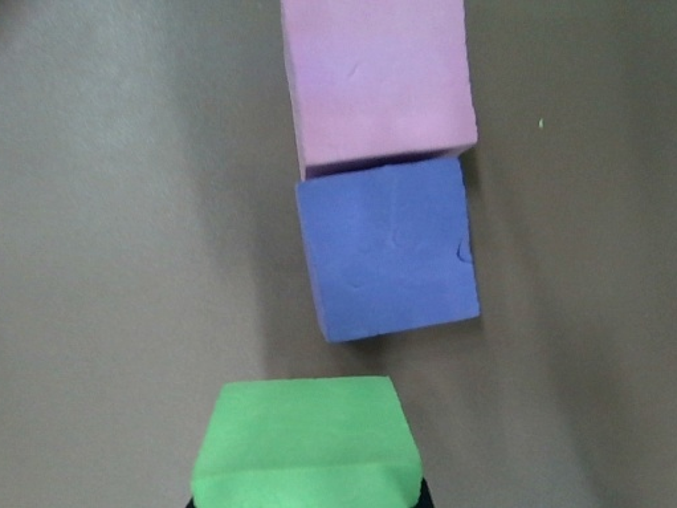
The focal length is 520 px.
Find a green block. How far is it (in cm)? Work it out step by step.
Position in the image: (309, 470)
Endpoints: (196, 506), (411, 506)
Size in pixels = 411 - 196 = 215 px
Actual size ≈ 5.4 cm
Depth = focal length × actual size / size in pixels = 520 × 5.4 / 215 = 13.1 cm
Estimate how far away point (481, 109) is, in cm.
23.7
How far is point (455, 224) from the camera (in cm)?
18.6
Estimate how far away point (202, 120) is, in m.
0.23
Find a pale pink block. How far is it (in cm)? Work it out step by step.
Position in the image: (376, 66)
Endpoints: (290, 89), (468, 70)
Size in pixels = √((468 - 290)² + (89 - 70)²) = 179 px
Actual size ≈ 6.2 cm
Depth = focal length × actual size / size in pixels = 520 × 6.2 / 179 = 18.0 cm
